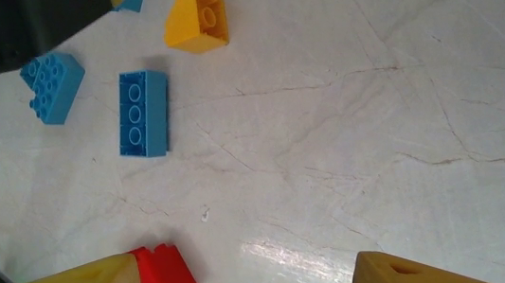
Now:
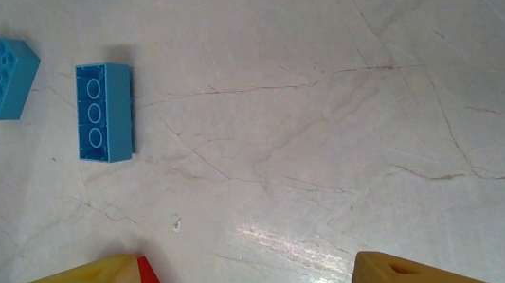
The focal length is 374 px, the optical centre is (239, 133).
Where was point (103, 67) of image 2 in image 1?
[144, 74]
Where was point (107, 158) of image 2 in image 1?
[145, 153]
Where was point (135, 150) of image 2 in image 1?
[168, 148]
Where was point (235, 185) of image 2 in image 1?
[259, 177]
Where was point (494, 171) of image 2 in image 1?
[487, 155]
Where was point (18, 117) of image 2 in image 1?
[63, 122]
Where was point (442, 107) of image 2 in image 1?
[441, 100]
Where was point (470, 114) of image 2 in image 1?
[464, 105]
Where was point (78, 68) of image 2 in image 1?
[121, 75]
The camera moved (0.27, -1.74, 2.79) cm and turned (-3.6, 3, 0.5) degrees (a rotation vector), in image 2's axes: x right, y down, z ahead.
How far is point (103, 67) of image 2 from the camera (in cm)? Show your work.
In image 1: (144, 74)
Lens distortion: small
Corrected for the turn = (144, 74) rotated by (3.6, -3, -0.5) degrees = (121, 50)
Shift in x = 121 - 103 = 18 px
Pixels from centre = 121 - 239 = -118 px
Depth = (focal length * move right - pixels from centre * move ahead) / shift = (374 * 0.27 - (-118) * 2.79) / 18 = (100.98 - (-329.22)) / 18 = 430.2 / 18 = 23.9 cm
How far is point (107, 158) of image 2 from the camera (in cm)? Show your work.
In image 1: (145, 153)
Lens distortion: small
Corrected for the turn = (145, 153) rotated by (3.6, -3, -0.5) degrees = (124, 131)
Shift in y = 131 - 158 = -27 px
Pixels from centre = 131 - 133 = -2 px
Depth = (focal length * move down - pixels from centre * move ahead) / shift = (374 * (-1.74) - (-2) * 2.79) / (-27) = (-650.76 - (-5.58)) / (-27) = -645.18 / (-27) = 23.9 cm
